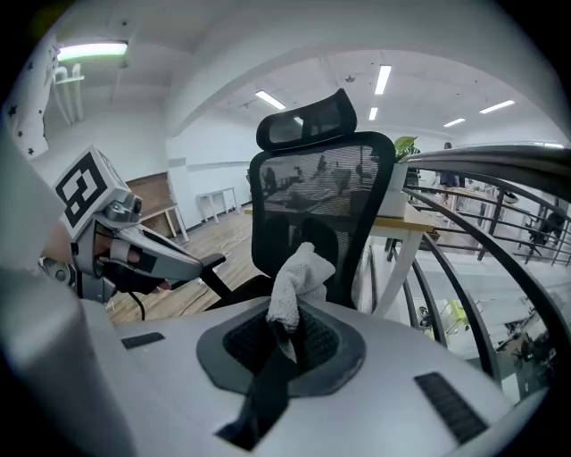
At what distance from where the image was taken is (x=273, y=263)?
527 millimetres

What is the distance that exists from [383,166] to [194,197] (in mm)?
3528

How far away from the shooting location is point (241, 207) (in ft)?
13.508

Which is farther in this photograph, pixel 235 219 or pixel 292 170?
pixel 235 219

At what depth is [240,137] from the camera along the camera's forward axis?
353.9 centimetres

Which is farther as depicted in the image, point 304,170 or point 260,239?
point 260,239

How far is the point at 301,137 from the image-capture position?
1.247 feet

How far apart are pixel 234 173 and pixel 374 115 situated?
513.7cm

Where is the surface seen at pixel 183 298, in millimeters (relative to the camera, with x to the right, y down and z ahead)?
(-996, 658, 1015)

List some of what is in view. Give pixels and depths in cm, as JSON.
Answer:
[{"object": "cloth", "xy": [298, 277], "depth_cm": 10.5}, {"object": "backrest", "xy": [320, 206], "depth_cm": 37.5}]

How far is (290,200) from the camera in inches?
17.25

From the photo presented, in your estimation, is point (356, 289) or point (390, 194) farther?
point (356, 289)

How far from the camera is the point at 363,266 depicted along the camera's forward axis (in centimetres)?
120.4

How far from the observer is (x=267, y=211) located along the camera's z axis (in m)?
0.508

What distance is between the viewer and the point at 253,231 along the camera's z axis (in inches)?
22.19

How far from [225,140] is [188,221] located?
2.399m

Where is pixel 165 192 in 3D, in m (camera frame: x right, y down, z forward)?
(-2.604, -0.803, 2.237)

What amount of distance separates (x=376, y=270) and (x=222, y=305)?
1195 mm
